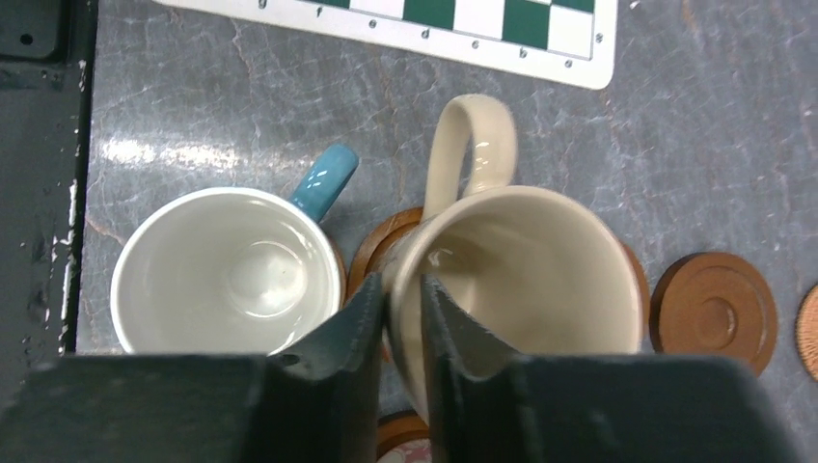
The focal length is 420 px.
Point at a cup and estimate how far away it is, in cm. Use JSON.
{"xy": [226, 285], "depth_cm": 25.2}
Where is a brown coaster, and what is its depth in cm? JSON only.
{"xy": [714, 317], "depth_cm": 32.3}
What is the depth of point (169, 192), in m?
0.255
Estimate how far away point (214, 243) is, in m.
0.209
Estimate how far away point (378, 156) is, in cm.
28.2
